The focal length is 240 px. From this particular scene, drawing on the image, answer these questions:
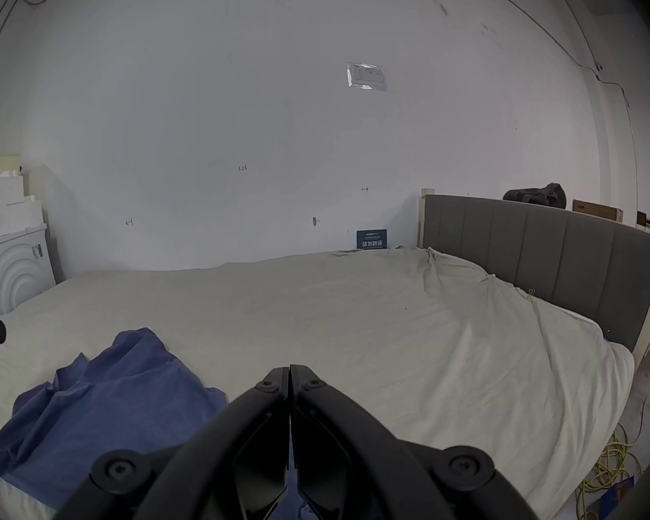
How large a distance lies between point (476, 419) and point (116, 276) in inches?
55.47

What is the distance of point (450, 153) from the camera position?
50.05 inches

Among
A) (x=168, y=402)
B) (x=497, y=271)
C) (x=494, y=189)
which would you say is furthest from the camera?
(x=494, y=189)

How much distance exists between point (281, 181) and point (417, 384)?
1014 mm

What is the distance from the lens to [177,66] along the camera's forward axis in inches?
32.20

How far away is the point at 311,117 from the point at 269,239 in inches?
25.22

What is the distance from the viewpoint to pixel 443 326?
1.773 feet

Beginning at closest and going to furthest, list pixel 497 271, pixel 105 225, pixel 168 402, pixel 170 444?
pixel 170 444
pixel 168 402
pixel 497 271
pixel 105 225

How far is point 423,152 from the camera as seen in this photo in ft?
4.045

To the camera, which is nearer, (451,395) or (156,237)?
(451,395)

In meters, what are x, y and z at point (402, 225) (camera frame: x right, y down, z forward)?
(0.435, -0.190, 1.313)

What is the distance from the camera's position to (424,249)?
3.845 ft

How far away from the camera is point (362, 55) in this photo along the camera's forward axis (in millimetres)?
1017

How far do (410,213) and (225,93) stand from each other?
1.151 m

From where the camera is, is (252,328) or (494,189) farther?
(494,189)

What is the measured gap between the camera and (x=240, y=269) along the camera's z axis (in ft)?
3.269

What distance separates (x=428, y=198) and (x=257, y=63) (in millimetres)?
1097

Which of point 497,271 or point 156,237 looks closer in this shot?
point 497,271

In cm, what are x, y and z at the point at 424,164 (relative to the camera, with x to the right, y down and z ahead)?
(57.1, -53.5, 125.1)

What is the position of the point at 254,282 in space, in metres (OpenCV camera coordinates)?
(-0.255, 0.081, 0.850)

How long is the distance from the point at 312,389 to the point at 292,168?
1.144 meters

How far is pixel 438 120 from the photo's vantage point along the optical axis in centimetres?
120.4

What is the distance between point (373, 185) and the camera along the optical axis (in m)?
1.219
